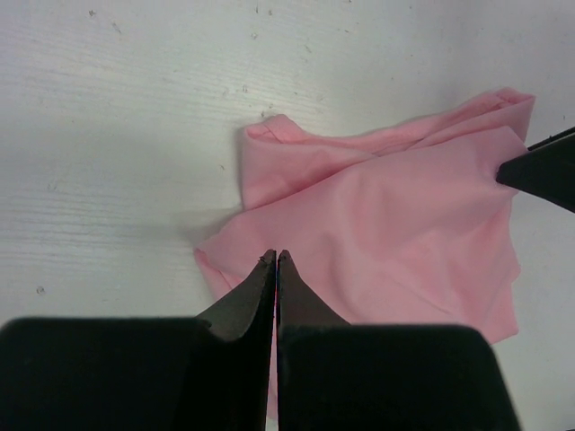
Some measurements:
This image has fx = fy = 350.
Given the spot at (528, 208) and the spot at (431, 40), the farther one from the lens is the spot at (528, 208).
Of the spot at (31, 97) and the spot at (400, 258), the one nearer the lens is the spot at (31, 97).
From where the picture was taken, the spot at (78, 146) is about 19 centimeters away.
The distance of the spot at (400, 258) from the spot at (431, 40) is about 15 centimeters.
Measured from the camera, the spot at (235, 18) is 20 centimeters away.
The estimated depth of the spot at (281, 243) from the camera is 20 centimeters.
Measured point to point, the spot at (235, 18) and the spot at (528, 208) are 28 centimeters apart.
